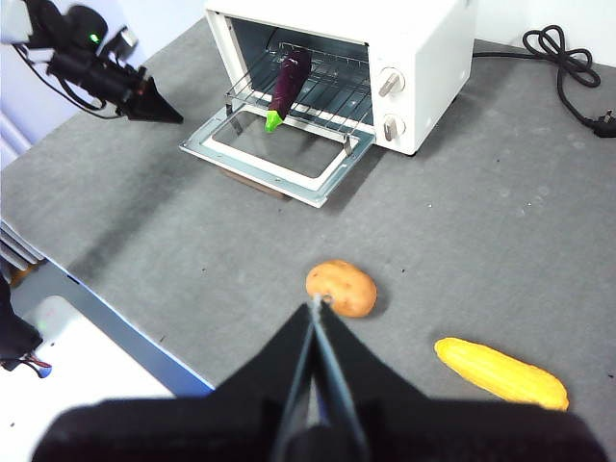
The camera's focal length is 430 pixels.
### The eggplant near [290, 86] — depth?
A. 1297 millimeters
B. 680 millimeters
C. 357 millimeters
B

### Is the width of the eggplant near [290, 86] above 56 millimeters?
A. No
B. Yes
A

